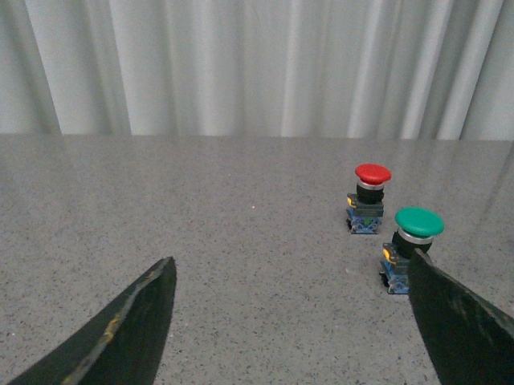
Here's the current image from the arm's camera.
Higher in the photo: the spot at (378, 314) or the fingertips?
the fingertips

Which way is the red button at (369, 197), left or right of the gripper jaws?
right

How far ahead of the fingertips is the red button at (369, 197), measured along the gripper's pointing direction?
22.7 centimeters

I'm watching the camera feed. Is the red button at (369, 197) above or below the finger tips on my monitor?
above

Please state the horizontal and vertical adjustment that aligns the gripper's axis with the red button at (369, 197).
11.5 centimeters right, 10.7 centimeters down

